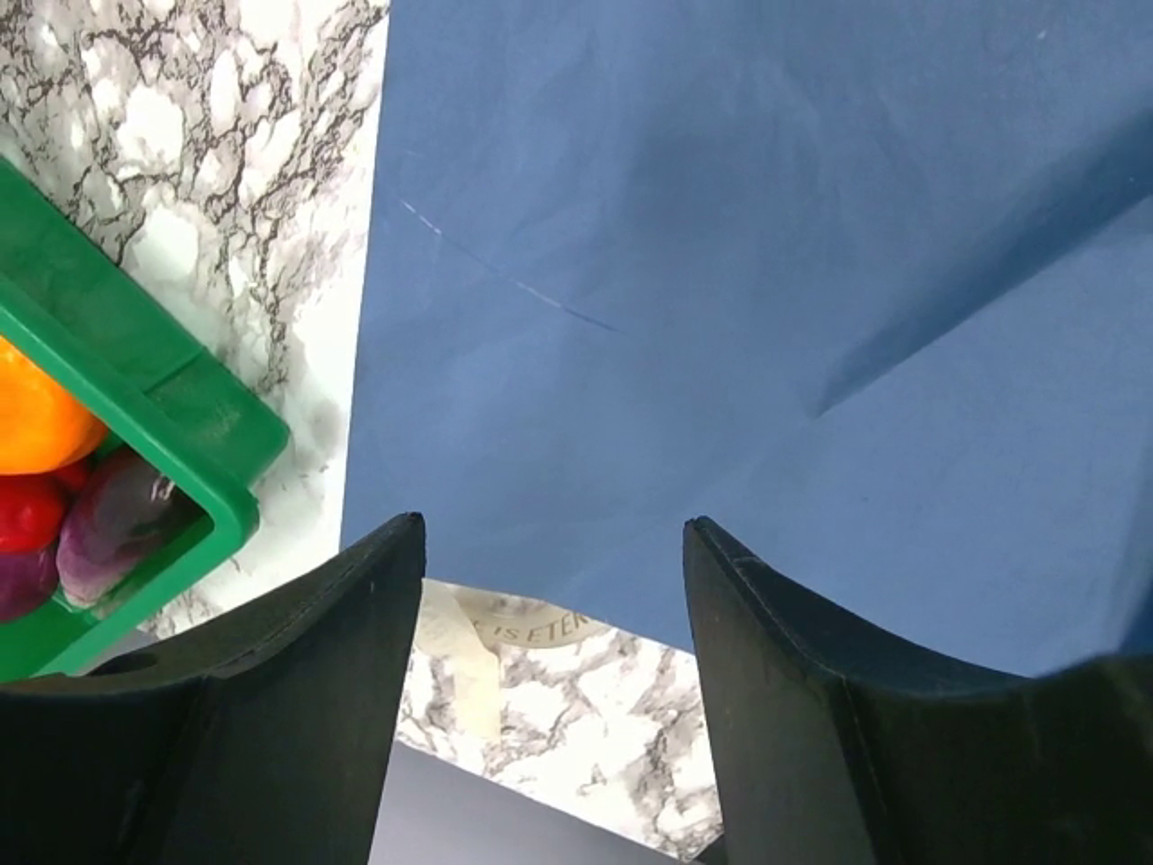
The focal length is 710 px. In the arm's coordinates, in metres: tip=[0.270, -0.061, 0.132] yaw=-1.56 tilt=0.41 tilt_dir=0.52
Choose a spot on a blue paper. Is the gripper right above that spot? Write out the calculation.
Blue paper: pixel (789, 271)
Where the gripper would land: (632, 333)
Gap right in the picture ≈ 0.051 m
Gap up in the picture ≈ 0.025 m
Picture right, in the arm's axes = (cos(yaw), sin(yaw)) = (cos(-1.56), sin(-1.56)) = (0.011, -1.000)
Picture up, in the arm's axes = (-sin(yaw), cos(yaw)) = (1.000, 0.011)
Move = gap right × picture right + gap up × picture up = 0.051 × (0.011, -1.000) + 0.025 × (1.000, 0.011) = (0.026, -0.051) m
New position = tip + move = (0.270, -0.061) + (0.026, -0.051) = (0.296, -0.112) m
Distance to move = √(0.026² + (-0.051)²) = 0.057 m
Lined up (within 0.02 m)? 0.057 ≥ 0.02, so no
